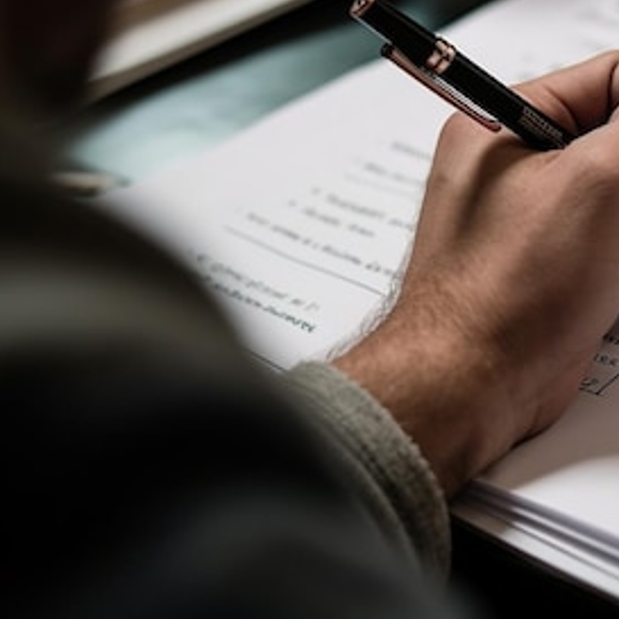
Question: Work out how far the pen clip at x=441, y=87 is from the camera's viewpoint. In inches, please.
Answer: Approximately 25.7 in.

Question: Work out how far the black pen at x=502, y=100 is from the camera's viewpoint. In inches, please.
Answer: Approximately 25.6 in.

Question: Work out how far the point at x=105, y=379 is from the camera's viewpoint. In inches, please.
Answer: Approximately 15.7 in.

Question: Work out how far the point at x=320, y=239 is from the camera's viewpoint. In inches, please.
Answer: Approximately 27.8 in.

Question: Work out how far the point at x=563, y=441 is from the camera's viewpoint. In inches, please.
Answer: Approximately 23.7 in.

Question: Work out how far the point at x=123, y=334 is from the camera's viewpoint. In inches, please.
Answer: Approximately 15.8 in.

